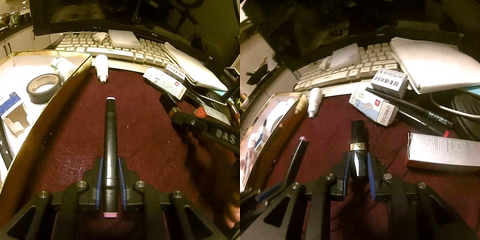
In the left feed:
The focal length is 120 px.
[request] From the marker at <110, 136>, how far is the maroon mat at <151, 128> (inches)?
[reply] Measured point to point, the marker at <110, 136> and the maroon mat at <151, 128> are 2.5 inches apart.
[request] Out of the maroon mat at <151, 128> and the marker at <110, 136>, which one is the farther away?
[reply] When the maroon mat at <151, 128> and the marker at <110, 136> are compared by camera distance, the farther is the maroon mat.
[request] To pick up the marker at <110, 136>, how wide is it across (inches)?
[reply] The marker at <110, 136> measures 0.5 inches across.
